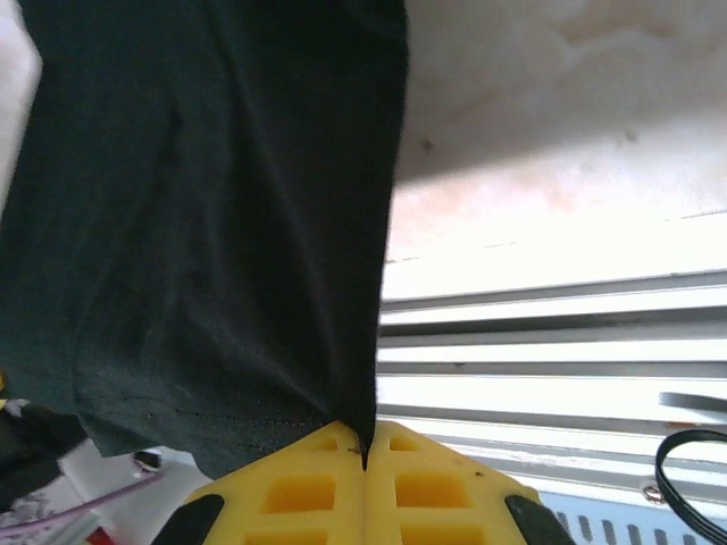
Guess how far the spot at pixel (x=432, y=123) is from the lens. Measure in mm.
=> 178 mm
Guess how far the spot at pixel (x=566, y=451) is from the lens. Measure in mm.
=> 211 mm
Guess how far the spot at pixel (x=711, y=218) is from the lens. Measure in mm.
=> 146 mm
Guess how far the spot at pixel (x=395, y=214) is from the lens. Measure in mm.
=> 204 mm
